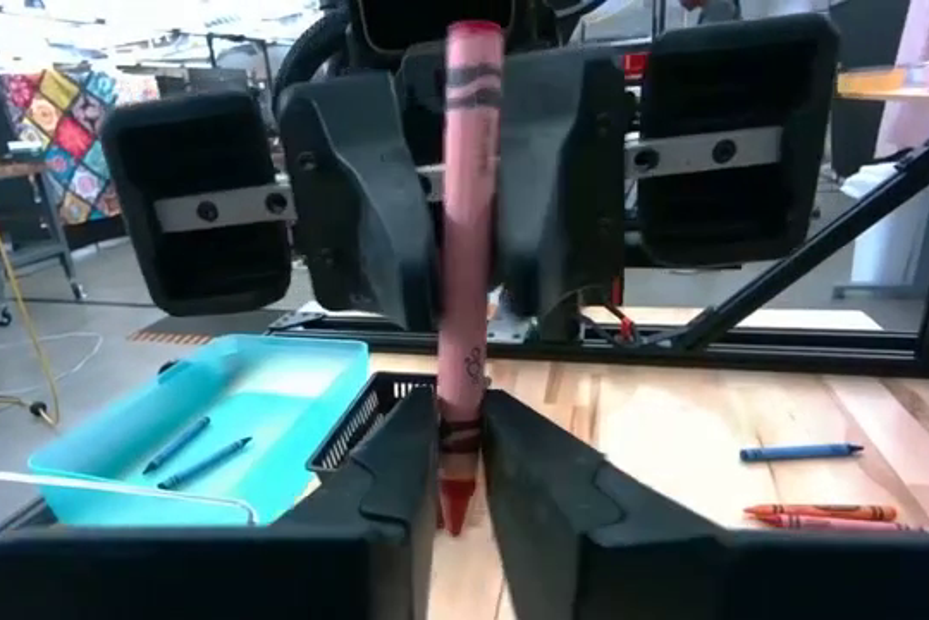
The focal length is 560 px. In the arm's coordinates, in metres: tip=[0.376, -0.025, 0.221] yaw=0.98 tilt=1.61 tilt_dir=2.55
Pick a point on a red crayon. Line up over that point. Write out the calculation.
Red crayon: at (475, 40)
Going straight down, the gripper lands at: (460, 412)
Error right in the image ≈ 0.004 m
Error up in the image ≈ -0.002 m
Image right, in the arm's axes = (cos(yaw), sin(yaw)) = (cos(0.98), sin(0.98)) = (0.557, 0.830)
Image up, in the arm's axes = (-sin(yaw), cos(yaw)) = (-0.830, 0.557)
Move = error right × image right + error up × image up = 0.004 × (0.557, 0.830) + (-0.002) × (-0.830, 0.557) = (0.004, 0.002) m
Goal = tip + move = (0.376, -0.025) + (0.004, 0.002) = (0.380, -0.023) m
Length of the move = √(0.004² + 0.002²) = 0.004 m
Lined up already (within 0.02 m)? 0.004 < 0.02, so yes
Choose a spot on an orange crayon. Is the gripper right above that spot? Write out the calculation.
Orange crayon: at (838, 510)
Going straight down, the gripper lands at: (460, 412)
Error right in the image ≈ 0.270 m
Error up in the image ≈ 0.217 m (measured parallel to the ground, though from here the point appears below the landing spot)
Image right, in the arm's axes = (cos(yaw), sin(yaw)) = (cos(0.98), sin(0.98)) = (0.557, 0.830)
Image up, in the arm's axes = (-sin(yaw), cos(yaw)) = (-0.830, 0.557)
Move = error right × image right + error up × image up = 0.270 × (0.557, 0.830) + 0.217 × (-0.830, 0.557) = (-0.030, 0.345) m
Goal = tip + move = (0.376, -0.025) + (-0.030, 0.345) = (0.346, 0.320) m
Length of the move = √((-0.030)² + 0.345²) = 0.346 m
Lined up (within 0.02 m)? 0.346 ≥ 0.02, so no
